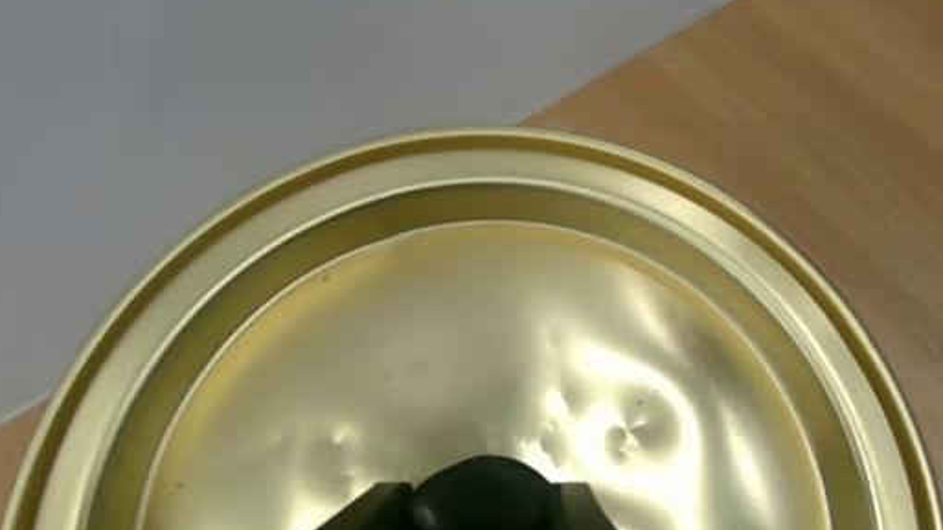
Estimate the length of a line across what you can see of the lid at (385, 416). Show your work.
Actual size ≈ 16.2 cm
Edge pixels: (64, 384), (927, 470)
Size in pixels = √((927 - 64)² + (470 - 384)²) = 867 px
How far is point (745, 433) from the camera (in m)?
0.144
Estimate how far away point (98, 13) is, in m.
0.243
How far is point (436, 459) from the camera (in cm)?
14.3
